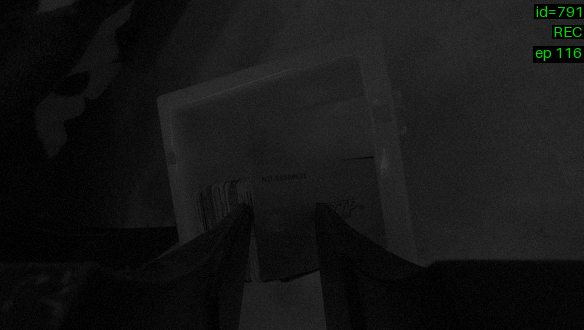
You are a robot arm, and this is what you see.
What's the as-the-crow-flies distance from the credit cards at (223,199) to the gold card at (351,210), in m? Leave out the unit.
0.067
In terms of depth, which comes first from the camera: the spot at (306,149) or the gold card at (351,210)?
gold card at (351,210)
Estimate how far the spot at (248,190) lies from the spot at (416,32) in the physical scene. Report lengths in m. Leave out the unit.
0.140
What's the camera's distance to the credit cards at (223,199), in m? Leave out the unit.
0.156
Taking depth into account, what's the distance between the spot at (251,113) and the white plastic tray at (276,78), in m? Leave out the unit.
0.063
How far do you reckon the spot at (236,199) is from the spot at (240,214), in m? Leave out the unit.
0.030
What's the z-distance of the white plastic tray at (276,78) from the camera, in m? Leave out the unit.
0.139
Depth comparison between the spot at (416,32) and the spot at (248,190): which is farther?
spot at (416,32)
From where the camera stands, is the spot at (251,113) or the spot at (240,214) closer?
spot at (240,214)
